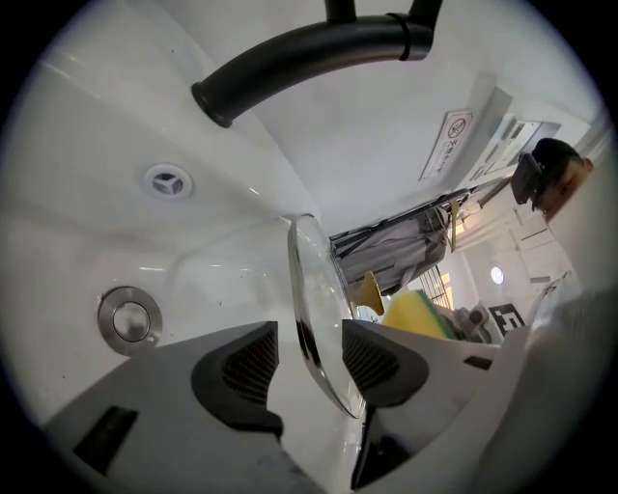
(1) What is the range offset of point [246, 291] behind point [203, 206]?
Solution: by 10.1 cm
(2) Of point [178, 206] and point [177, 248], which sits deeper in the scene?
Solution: I'd go with point [177, 248].
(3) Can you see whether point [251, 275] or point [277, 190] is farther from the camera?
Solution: The more distant is point [251, 275].
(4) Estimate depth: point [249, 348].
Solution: The depth is 6.3 cm.
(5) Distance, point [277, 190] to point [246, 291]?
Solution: Just about 14.7 cm.
